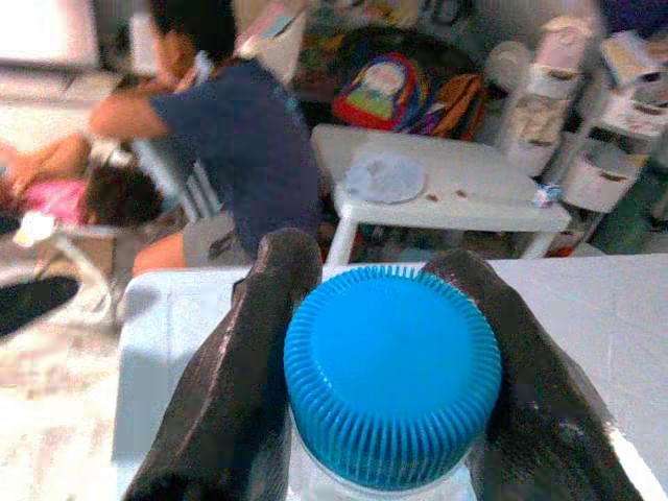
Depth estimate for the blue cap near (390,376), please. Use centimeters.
About 5.9 cm.
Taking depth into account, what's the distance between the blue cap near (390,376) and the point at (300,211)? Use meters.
About 0.970 m.
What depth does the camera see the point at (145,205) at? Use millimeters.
About 1054 mm.
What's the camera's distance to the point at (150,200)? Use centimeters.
About 106.2 cm.
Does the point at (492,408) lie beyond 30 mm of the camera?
Yes.
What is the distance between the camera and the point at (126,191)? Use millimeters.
About 1047 mm.
